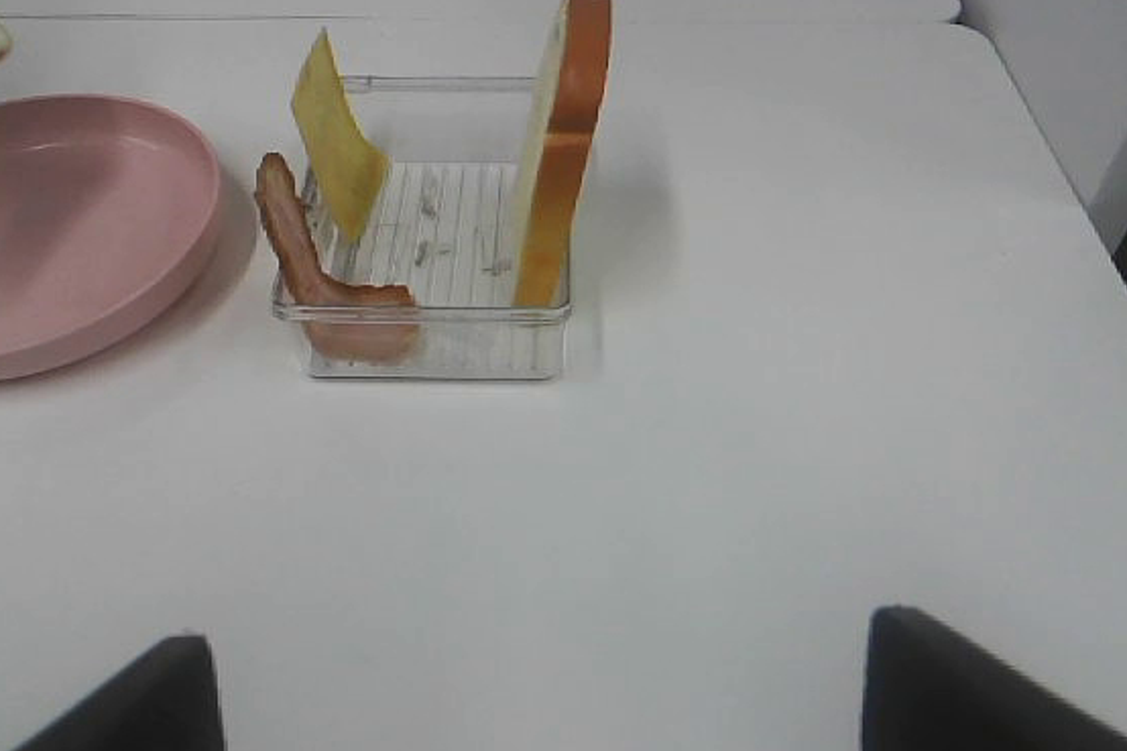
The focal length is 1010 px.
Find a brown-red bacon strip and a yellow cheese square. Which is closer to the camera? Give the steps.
Brown-red bacon strip: pixel (314, 271), depth: about 46.1 cm
Yellow cheese square: pixel (340, 147), depth: about 52.6 cm
Depths: 46.1 < 52.6
Closer: brown-red bacon strip
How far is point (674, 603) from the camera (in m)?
0.40
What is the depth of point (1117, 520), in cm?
42.2
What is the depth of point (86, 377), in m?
0.48
